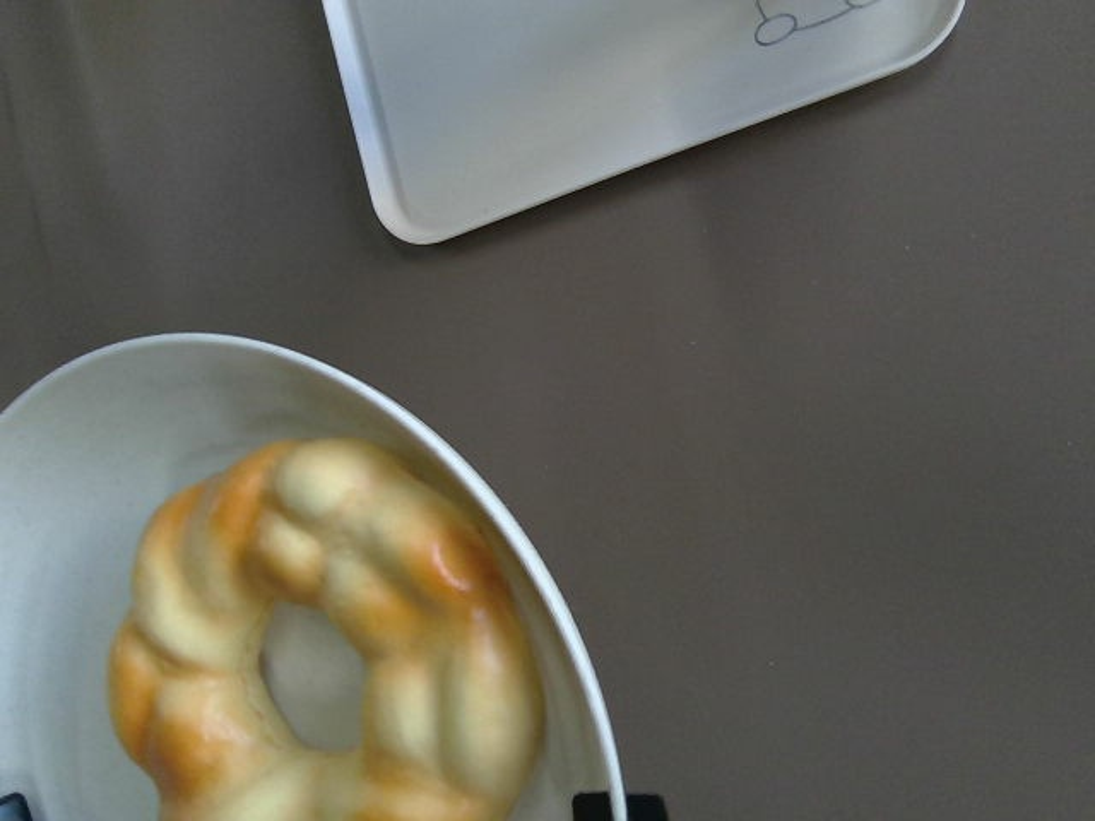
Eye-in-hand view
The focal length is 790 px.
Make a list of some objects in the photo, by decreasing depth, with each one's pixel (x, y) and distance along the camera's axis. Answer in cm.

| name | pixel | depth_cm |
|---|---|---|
| white tray | [466, 115] | 43.6 |
| braided bread ring | [454, 695] | 15.9 |

